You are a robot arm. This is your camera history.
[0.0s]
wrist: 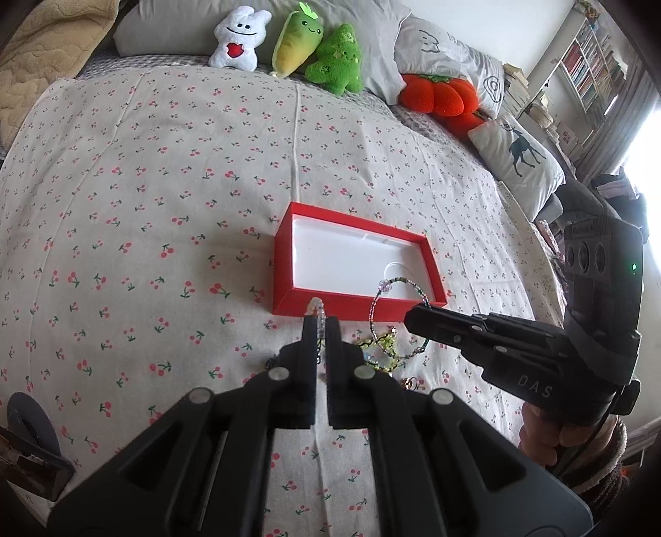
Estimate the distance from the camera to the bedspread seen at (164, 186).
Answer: 24 centimetres.
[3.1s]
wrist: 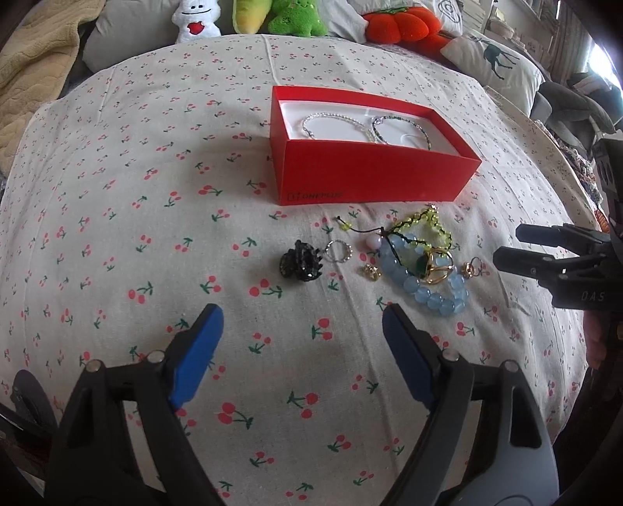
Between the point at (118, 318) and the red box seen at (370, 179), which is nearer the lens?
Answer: The point at (118, 318).
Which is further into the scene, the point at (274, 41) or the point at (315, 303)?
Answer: The point at (274, 41).
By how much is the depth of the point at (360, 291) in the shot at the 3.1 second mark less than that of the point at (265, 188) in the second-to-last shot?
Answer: 15 centimetres.
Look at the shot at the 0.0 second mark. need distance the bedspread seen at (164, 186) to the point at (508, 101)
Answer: 146 centimetres.
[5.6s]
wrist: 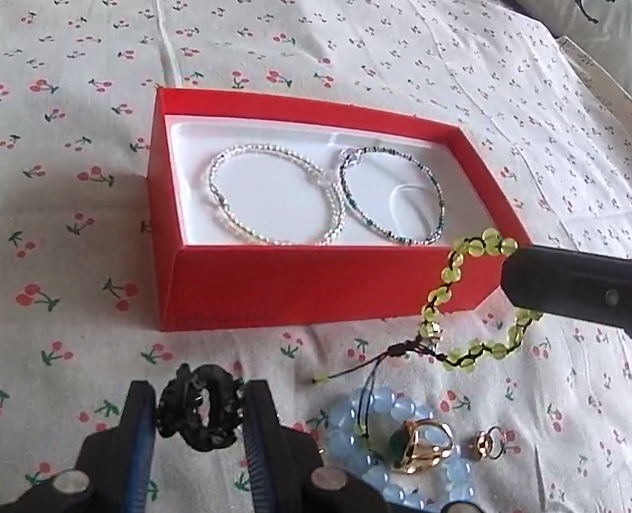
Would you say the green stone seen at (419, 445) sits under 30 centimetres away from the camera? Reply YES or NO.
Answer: YES.
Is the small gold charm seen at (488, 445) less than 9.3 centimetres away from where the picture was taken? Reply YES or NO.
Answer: NO.
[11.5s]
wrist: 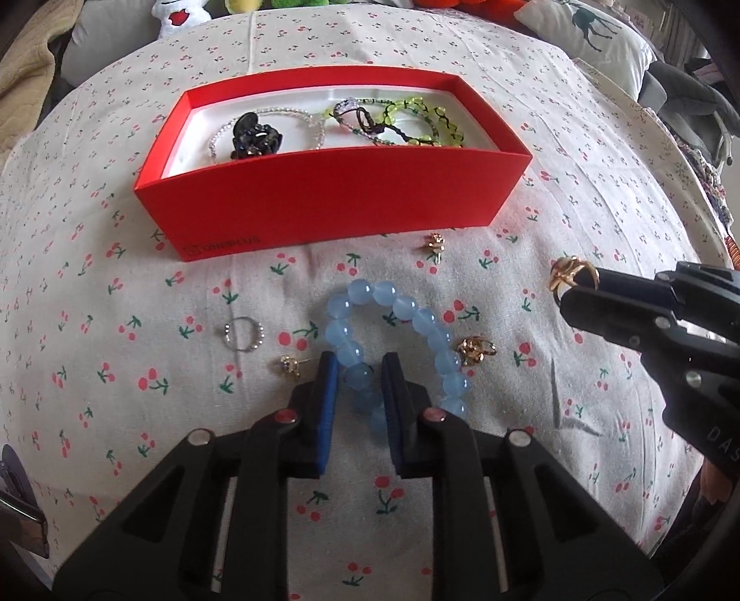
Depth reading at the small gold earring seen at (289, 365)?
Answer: 11 centimetres.
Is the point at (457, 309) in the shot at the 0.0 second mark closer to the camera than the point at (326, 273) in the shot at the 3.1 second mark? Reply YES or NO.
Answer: NO.
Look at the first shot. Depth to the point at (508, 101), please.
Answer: 82 centimetres.
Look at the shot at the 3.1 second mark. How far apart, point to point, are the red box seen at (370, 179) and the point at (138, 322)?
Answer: 18 centimetres.
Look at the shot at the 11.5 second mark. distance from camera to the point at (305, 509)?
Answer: 9 centimetres.
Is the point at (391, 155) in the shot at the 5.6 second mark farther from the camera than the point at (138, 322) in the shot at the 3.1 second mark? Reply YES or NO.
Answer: YES.
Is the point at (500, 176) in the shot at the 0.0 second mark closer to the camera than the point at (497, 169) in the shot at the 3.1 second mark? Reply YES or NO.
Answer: NO.
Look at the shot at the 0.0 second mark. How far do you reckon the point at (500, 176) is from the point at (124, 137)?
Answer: 103 centimetres.
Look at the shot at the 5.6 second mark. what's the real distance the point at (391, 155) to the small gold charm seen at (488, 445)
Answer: 16 centimetres.
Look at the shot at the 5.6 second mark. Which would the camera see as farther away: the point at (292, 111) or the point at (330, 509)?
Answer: The point at (292, 111).
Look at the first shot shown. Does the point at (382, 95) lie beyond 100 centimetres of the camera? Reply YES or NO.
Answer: NO.
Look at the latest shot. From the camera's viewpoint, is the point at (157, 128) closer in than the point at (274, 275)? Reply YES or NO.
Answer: NO.
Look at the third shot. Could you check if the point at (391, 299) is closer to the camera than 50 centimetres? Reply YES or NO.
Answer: YES.
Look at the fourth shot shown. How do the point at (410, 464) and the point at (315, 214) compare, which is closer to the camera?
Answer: The point at (410, 464).
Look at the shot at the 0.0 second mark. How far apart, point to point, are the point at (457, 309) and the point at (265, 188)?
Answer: 31 centimetres.
